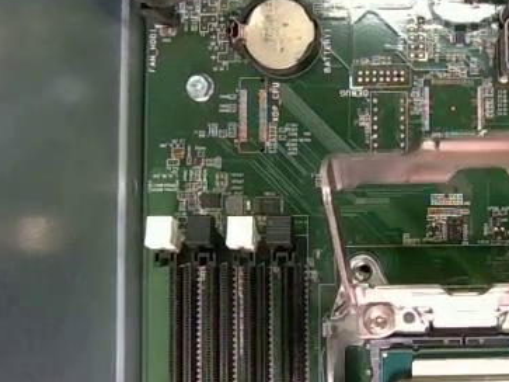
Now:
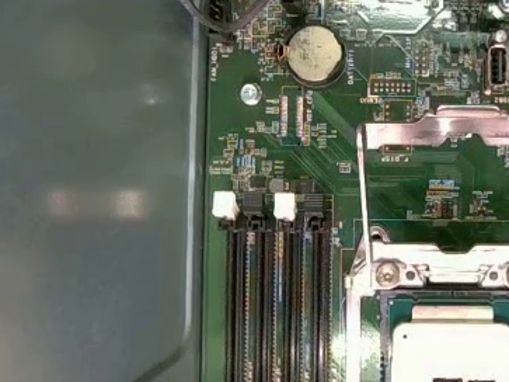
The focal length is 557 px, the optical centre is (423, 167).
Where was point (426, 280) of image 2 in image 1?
[430, 324]
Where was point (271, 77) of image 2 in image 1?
[226, 66]
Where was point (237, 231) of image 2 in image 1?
[183, 265]
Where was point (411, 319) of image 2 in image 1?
[411, 376]
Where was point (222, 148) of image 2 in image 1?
[164, 157]
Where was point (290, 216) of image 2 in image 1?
[249, 247]
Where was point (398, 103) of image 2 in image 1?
[389, 95]
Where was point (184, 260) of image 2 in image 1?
[113, 305]
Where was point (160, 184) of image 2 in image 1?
[69, 209]
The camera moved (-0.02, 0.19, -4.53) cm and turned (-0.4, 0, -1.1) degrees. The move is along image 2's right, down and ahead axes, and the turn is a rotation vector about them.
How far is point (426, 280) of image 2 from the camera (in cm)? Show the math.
In image 1: (430, 324)
Lens distortion: small
Without the rotation = (430, 324) rotated by (0.4, 0, 1.1) degrees = (427, 320)
Parallax in y = 320 - 280 = 40 px
Pixels from centre = 320 - 167 = 153 px
Depth = (focal length * move down - pixels from centre * move ahead) / parallax = (557 * 0.19 - 153 * (-4.53)) / 40 = (105.83 - (-693.09)) / 40 = 798.92 / 40 = 20.0 cm
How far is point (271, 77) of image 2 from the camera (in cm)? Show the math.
In image 1: (226, 66)
Lens distortion: small
Without the rotation = (226, 66) rotated by (0.4, 0, 1.1) degrees = (228, 58)
Parallax in x = 228 - 271 = -43 px
Pixels from centre = 228 - 423 = -195 px
Depth = (focal length * move right - pixels from centre * move ahead) / parallax = (557 * (-0.02) - (-195) * (-4.53)) / (-43) = (-11.14 - 883.35) / (-43) = -894.49 / (-43) = 20.8 cm
